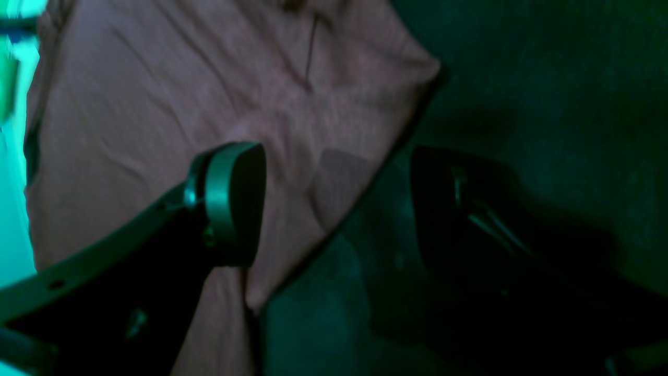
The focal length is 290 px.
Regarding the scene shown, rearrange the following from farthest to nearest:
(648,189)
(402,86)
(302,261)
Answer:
1. (302,261)
2. (402,86)
3. (648,189)

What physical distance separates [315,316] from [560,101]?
138 mm

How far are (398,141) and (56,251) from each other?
2.072 ft

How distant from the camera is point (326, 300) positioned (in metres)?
0.145

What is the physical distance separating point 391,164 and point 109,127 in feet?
1.033

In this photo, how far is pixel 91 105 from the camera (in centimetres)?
31.6

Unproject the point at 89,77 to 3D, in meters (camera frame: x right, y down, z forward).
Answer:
(-0.270, -0.122, 0.311)

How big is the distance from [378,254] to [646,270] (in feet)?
0.271

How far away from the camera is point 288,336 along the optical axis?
6.51 inches

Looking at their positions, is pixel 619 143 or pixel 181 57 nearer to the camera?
pixel 619 143

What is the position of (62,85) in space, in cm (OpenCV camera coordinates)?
(-35.6, -13.4, 36.8)

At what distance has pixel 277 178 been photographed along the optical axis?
15.6cm

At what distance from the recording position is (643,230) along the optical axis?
0.252ft

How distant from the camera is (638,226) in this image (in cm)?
7.7

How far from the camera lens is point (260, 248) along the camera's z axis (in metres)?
0.172

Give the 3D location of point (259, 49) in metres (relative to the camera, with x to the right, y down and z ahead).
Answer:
(-0.041, -0.075, 0.154)

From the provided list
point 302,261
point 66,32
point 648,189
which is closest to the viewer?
point 648,189

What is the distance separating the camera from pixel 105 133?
0.301 m

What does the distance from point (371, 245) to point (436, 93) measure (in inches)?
2.65

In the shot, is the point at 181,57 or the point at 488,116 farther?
the point at 181,57

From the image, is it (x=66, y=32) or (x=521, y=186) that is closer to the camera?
(x=521, y=186)

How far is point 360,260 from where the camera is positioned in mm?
131

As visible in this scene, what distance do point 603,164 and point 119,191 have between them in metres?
0.372
